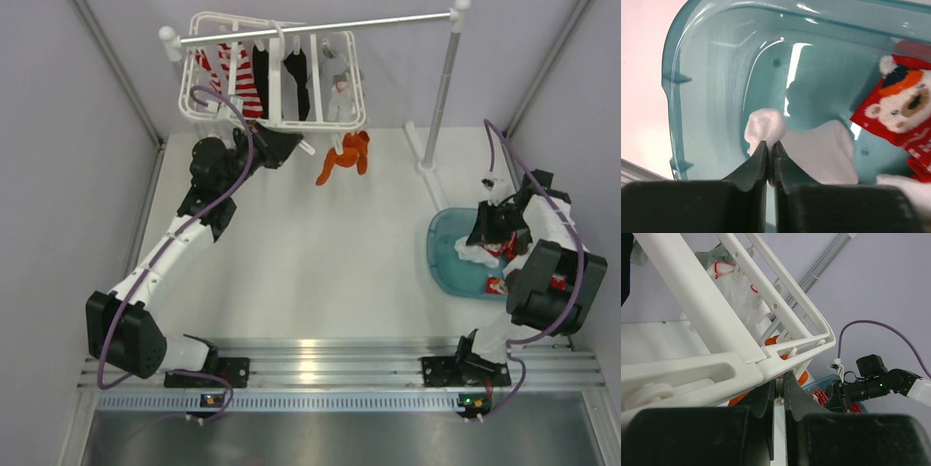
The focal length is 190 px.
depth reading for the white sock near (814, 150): 0.176 meters.
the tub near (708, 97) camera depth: 0.248 meters.
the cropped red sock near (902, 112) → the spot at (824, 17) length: 0.106 meters.
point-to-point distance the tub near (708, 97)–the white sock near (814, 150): 0.155 meters.
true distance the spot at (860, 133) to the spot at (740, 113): 0.143 meters.
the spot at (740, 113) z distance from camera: 0.242 meters.
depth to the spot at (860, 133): 0.197 meters.
